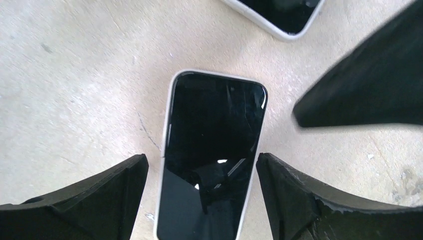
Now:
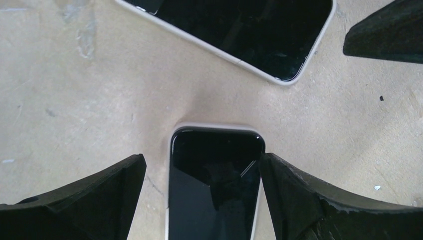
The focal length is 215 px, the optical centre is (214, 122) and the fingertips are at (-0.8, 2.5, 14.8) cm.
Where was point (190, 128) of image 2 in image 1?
[192, 72]
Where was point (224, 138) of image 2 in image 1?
[226, 85]
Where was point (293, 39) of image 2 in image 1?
out of view
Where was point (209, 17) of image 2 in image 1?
out of view
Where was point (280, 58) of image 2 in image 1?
[288, 10]
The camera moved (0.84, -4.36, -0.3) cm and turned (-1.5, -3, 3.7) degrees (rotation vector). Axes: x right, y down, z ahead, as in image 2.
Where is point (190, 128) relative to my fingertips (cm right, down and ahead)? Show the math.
Same point in image 1: (192, 72)
Lens distortion: small
Without the rotation = (192, 72) rotated by (1.5, 3, -3.7) degrees = (200, 67)
Disparity in y = 67 - 128 = -61 px
Pixels from centre = 67 - 122 = -55 px
Depth = (focal length * move down - pixels from centre * move ahead) / disparity = (215 * (-4.36) - (-55) * (-0.3)) / (-61) = (-937.4 - 16.5) / (-61) = -953.9 / (-61) = 15.6 cm
Right of the camera = (x - centre x) * depth / focal length = (190 - 214) * 15.6 / 215 = -1.7 cm
Down from the camera = (y - centre y) * depth / focal length = (128 - 122) * 15.6 / 215 = 0.4 cm
Offset = (right, down, depth) - fingertips = (-1.7, 0.4, 15.6) - (-0.8, 2.5, 14.8) = (-0.9, -2.1, 0.8) cm
Between the fingers? no
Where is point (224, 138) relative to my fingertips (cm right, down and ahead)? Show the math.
Same point in image 1: (226, 85)
Lens distortion: small
Without the rotation = (226, 85) rotated by (1.5, 3, -3.7) degrees = (235, 78)
Disparity in y = 78 - 138 = -60 px
Pixels from centre = 78 - 122 = -44 px
Depth = (focal length * move down - pixels from centre * move ahead) / disparity = (215 * (-4.36) - (-44) * (-0.3)) / (-60) = (-937.4 - 13.2) / (-60) = -950.6 / (-60) = 15.8 cm
Right of the camera = (x - centre x) * depth / focal length = (224 - 214) * 15.8 / 215 = 0.7 cm
Down from the camera = (y - centre y) * depth / focal length = (138 - 122) * 15.8 / 215 = 1.2 cm
Offset = (right, down, depth) - fingertips = (0.7, 1.2, 15.8) - (-0.8, 2.5, 14.8) = (1.5, -1.3, 1.0) cm
Between the fingers? no
